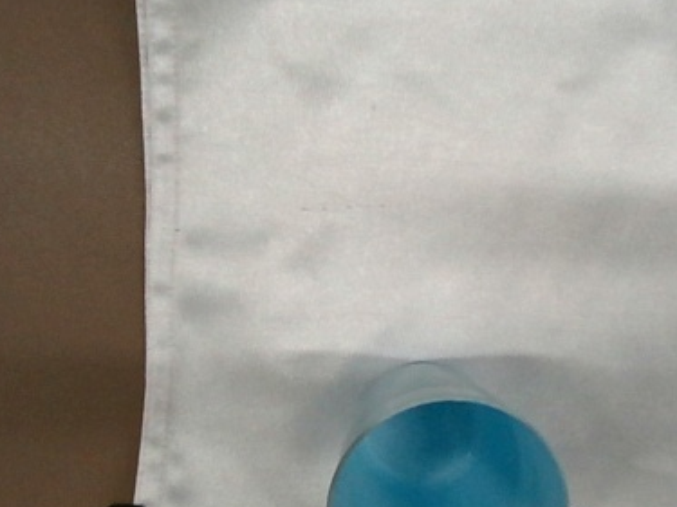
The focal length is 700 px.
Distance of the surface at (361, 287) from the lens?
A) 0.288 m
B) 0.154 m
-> A)
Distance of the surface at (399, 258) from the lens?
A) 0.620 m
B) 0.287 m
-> B)
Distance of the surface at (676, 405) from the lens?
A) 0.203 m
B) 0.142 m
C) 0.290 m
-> C)
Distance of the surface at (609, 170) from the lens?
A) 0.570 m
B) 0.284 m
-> B)
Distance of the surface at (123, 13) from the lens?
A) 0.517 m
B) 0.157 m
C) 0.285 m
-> C)
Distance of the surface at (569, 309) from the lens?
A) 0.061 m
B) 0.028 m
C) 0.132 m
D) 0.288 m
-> D)
